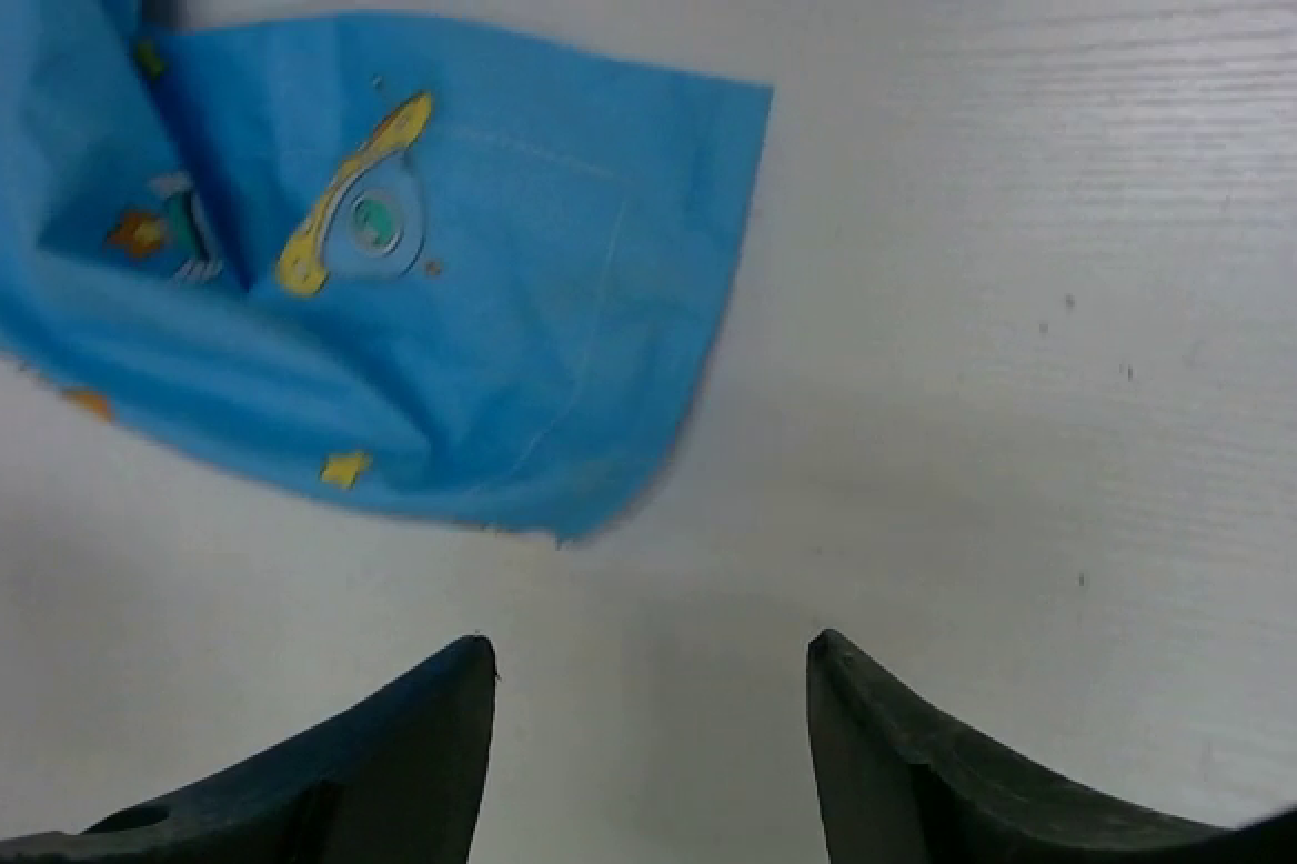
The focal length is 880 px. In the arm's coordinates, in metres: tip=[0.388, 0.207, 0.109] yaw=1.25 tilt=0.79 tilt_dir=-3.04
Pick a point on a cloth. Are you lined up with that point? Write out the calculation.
Cloth: pixel (400, 265)
Spot straight below the gripper: (774, 571)
Gap right in the image ≈ -0.084 m
Gap up in the image ≈ 0.075 m
Image right, in the arm's axes = (cos(yaw), sin(yaw)) = (cos(1.25), sin(1.25)) = (0.315, 0.949)
Image up, in the arm's axes = (-sin(yaw), cos(yaw)) = (-0.949, 0.315)
Move = gap right · image right + gap up · image up = -0.084 · (0.315, 0.949) + 0.075 · (-0.949, 0.315) = (-0.098, -0.056) m
Goal = tip + move = (0.388, 0.207) + (-0.098, -0.056) = (0.290, 0.151) m
Length of the move = √((-0.098)² + (-0.056)²) = 0.113 m
Lined up (within 0.02 m)? 0.113 ≥ 0.02, so no
